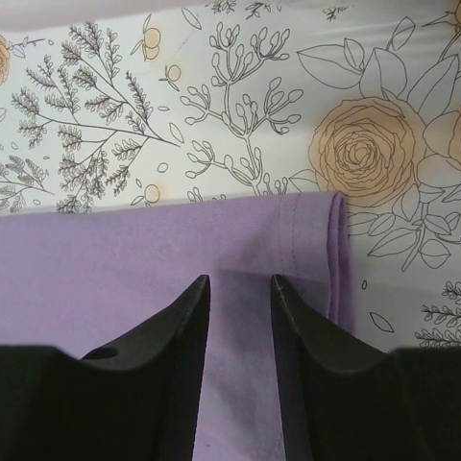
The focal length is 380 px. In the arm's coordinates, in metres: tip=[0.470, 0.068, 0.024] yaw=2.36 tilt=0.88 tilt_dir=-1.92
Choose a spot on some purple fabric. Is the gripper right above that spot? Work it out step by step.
Purple fabric: pixel (66, 282)
Where the gripper would land: (251, 278)
Error right in the image ~ -0.115 m
Error up in the image ~ -0.014 m
Image right, in the arm's axes = (cos(yaw), sin(yaw)) = (cos(2.36), sin(2.36)) = (-0.710, 0.704)
Image up, in the arm's axes = (-sin(yaw), cos(yaw)) = (-0.704, -0.710)
Move = error right * image right + error up * image up = -0.115 * (-0.710, 0.704) + (-0.014) * (-0.704, -0.710) = (0.092, -0.071) m
Target = tip + move = (0.470, 0.068) + (0.092, -0.071) = (0.562, -0.003) m
Length of the move = sqrt(0.092**2 + (-0.071)**2) = 0.116 m
Lined up (within 0.02 m)? 0.116 >= 0.02, so no
